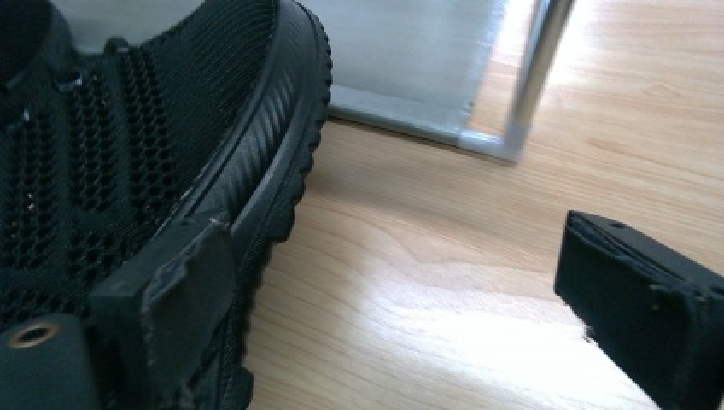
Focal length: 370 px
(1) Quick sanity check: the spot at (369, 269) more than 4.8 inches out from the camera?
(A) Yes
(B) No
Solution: A
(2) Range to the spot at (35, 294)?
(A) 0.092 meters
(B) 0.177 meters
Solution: B
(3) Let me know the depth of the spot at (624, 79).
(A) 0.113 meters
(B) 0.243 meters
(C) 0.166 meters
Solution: B
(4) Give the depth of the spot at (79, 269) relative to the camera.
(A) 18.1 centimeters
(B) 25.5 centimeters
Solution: A
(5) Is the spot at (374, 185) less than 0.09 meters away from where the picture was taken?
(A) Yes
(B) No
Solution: B
